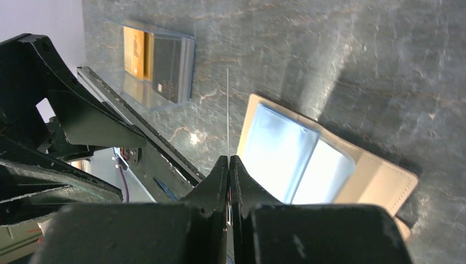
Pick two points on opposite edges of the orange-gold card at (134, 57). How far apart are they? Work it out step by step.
True span ≈ 7.5 cm
Edges: (134, 28), (134, 75)
Apparent span = 75 − 28 = 47 px
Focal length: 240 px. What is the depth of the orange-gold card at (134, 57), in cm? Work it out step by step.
Distance = focal length × true span / apparent span = 240 × 7.5 / 47 = 38.3 cm
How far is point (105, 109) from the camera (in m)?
0.22
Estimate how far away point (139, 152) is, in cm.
49.0
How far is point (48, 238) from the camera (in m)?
0.03
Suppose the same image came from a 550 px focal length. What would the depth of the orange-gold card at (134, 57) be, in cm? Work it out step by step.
Distance = focal length × true span / apparent span = 550 × 7.5 / 47 = 87.8 cm
